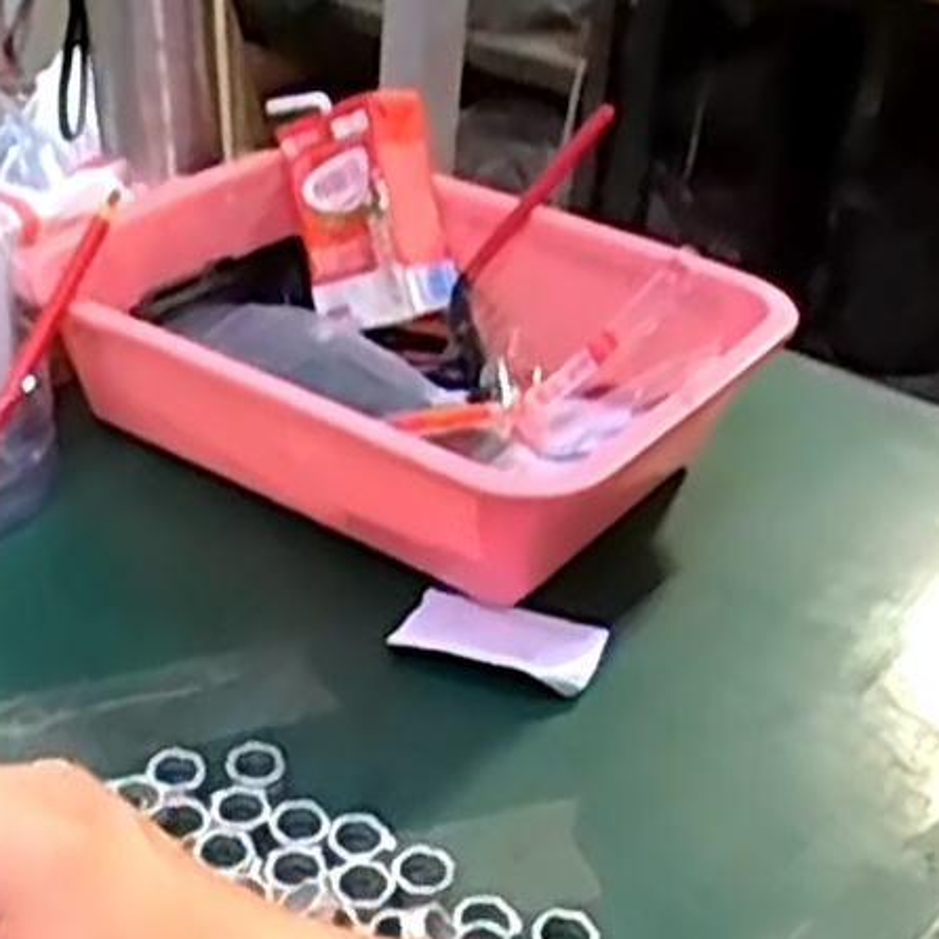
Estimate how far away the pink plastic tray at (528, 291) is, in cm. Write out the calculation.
Opposite edges: (126, 204), (679, 469)
Real size ≈ 27.7 cm
Size in the image = √((679 - 126)² + (469 - 204)²) = 613 px
Focal length ≈ 1520 px
Depth = focal length × real size / size in the image = 1520 × 27.7 / 613 = 68.7 cm
